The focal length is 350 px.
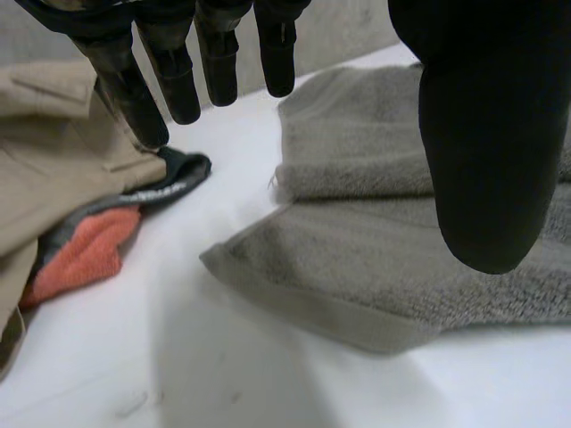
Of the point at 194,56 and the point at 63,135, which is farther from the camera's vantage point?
the point at 194,56

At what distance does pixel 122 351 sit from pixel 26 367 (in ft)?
0.208

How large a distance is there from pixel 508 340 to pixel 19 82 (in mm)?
381

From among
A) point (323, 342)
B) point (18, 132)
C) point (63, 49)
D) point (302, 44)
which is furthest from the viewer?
point (302, 44)

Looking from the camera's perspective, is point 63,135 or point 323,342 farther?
point 63,135

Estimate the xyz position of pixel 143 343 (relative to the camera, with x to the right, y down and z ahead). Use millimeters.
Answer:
(-84, 74, 204)

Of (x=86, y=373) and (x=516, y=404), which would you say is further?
(x=86, y=373)

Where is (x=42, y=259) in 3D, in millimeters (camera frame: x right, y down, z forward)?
(-176, 30, 250)

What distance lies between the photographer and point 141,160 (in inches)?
13.48

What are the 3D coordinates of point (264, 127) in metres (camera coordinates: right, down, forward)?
(-0.030, -0.121, 0.474)

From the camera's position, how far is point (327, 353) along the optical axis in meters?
0.170

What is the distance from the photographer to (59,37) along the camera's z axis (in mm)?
545

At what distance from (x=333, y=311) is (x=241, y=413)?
0.223 ft

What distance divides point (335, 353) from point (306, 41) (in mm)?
660

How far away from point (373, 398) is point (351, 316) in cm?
4.4

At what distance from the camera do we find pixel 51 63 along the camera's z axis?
0.299 m

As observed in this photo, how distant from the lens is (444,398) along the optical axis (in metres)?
0.141

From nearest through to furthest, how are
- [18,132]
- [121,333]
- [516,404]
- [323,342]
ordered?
[516,404], [323,342], [121,333], [18,132]

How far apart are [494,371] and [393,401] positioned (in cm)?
4.4

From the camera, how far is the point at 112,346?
0.207 metres

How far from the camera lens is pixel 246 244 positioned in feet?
0.842

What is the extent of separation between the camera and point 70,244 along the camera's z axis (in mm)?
252

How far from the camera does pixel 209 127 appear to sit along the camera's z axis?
544 millimetres
